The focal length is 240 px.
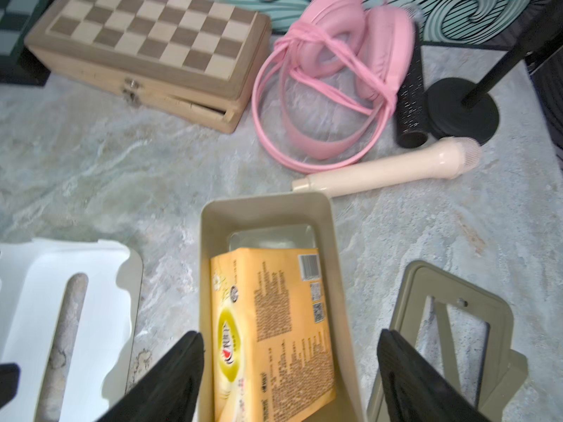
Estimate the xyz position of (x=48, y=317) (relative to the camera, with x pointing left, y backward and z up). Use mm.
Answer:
(239, -250, -101)

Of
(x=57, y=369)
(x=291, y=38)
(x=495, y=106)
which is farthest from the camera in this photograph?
(x=495, y=106)

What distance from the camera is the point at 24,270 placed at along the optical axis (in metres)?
0.262

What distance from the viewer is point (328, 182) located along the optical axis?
0.284m

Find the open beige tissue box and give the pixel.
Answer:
(265, 203)

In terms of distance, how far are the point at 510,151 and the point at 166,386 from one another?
18.59 inches

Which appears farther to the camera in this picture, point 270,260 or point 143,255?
point 143,255

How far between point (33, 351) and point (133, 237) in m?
0.130

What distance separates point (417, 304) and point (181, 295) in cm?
26.4

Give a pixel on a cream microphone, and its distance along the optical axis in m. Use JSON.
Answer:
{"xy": [389, 170], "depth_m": 0.289}

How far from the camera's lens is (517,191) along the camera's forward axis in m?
0.317

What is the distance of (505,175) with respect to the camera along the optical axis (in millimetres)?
324

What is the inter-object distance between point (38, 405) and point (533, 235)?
578 millimetres

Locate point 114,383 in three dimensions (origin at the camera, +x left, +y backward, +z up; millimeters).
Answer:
(164, -238, -157)

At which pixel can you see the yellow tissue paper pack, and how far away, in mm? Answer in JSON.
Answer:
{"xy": [273, 321], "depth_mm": 189}

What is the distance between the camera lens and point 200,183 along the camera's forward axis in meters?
0.299

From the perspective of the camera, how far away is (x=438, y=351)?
10.18 inches

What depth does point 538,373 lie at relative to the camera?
25.6cm

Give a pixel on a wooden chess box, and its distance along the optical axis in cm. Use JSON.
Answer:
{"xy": [163, 48], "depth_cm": 29.3}

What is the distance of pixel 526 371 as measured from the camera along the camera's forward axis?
0.248 m

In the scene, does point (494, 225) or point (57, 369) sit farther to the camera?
point (494, 225)
